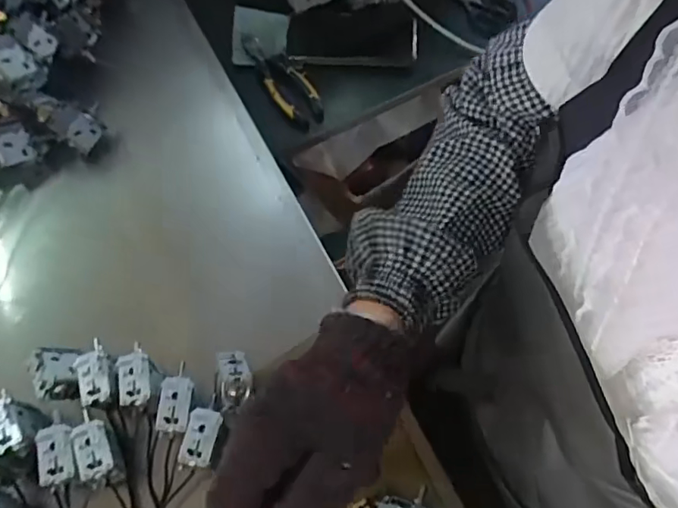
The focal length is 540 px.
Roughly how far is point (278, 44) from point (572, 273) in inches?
21.14

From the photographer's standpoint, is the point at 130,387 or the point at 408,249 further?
the point at 130,387

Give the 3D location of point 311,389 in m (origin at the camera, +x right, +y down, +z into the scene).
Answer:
(-0.015, 0.071, 0.281)

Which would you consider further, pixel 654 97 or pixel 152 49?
pixel 152 49

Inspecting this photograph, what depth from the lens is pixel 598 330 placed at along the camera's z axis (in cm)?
22.2

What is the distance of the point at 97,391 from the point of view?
407mm

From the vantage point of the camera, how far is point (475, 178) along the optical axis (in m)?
0.339

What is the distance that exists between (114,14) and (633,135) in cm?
62.0

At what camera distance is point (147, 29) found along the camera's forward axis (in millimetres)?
635

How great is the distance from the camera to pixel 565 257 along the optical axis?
0.806 feet

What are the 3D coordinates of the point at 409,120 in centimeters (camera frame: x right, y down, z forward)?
(9.7, -18.1, 72.9)

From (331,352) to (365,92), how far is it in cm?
44.1

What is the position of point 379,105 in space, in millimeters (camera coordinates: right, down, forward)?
(50, -184, 660)

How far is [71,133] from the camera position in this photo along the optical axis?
52.8 cm

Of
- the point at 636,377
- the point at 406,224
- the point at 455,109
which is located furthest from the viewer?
the point at 455,109

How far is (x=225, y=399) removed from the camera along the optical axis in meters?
0.417

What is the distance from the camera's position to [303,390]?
0.924 feet

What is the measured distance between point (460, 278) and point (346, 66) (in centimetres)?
42.3

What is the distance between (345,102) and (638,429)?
1.716ft

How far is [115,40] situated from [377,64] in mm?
314

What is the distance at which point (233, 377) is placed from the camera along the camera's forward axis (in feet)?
1.357

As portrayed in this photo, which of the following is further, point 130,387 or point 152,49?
point 152,49

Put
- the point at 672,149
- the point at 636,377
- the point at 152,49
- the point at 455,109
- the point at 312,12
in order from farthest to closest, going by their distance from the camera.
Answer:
the point at 312,12, the point at 152,49, the point at 455,109, the point at 636,377, the point at 672,149
